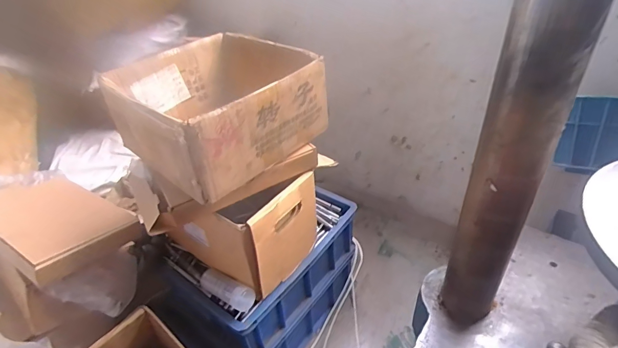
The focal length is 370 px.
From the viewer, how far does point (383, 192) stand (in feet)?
4.137

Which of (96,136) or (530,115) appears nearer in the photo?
(530,115)

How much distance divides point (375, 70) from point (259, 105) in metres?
0.601

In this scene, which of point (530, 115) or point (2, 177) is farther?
point (2, 177)

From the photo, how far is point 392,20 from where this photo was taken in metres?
0.949

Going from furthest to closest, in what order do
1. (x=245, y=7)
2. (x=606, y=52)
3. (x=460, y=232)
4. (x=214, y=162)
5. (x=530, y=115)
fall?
(x=245, y=7)
(x=606, y=52)
(x=214, y=162)
(x=460, y=232)
(x=530, y=115)

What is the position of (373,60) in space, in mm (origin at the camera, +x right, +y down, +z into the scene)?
(178, -312, 1032)

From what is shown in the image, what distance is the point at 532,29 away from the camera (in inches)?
11.12

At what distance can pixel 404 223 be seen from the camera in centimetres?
122.2

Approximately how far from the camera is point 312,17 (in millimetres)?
1077

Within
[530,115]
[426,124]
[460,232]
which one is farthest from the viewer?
[426,124]

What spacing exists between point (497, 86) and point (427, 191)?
87.2 cm

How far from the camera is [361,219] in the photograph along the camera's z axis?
1248mm

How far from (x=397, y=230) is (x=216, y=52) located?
0.764 meters

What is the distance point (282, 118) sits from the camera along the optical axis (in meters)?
0.594

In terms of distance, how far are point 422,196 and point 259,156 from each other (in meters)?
0.743

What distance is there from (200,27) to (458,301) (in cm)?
122.4

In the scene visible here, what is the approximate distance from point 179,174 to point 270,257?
0.745 ft

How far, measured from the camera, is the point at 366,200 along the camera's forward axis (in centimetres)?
130.9

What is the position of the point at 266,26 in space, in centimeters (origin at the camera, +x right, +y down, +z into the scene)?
(-13.2, -45.4, 115.6)

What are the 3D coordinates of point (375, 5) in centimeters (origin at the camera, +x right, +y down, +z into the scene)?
(17.1, -43.4, 96.6)

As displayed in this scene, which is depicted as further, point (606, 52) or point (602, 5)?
point (606, 52)

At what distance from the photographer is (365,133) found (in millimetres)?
1198
